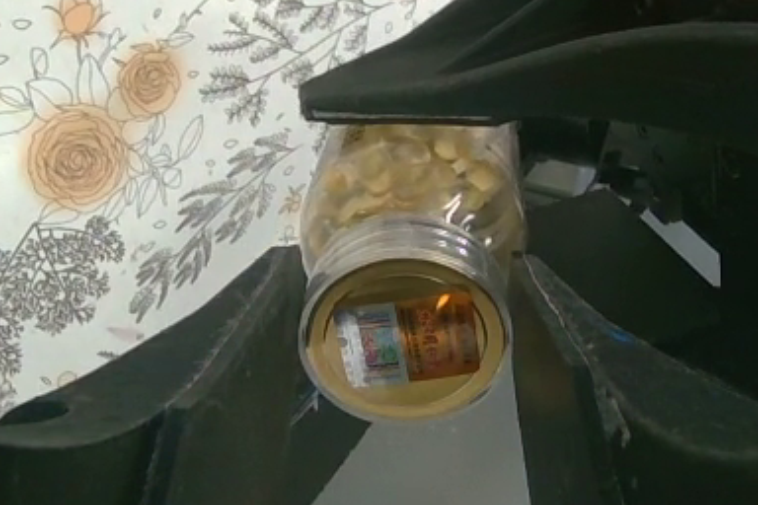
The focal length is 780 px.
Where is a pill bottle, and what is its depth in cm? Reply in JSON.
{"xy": [413, 216], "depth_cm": 15.0}
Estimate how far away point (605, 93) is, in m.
0.14
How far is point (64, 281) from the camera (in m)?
0.30
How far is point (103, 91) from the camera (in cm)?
30.0
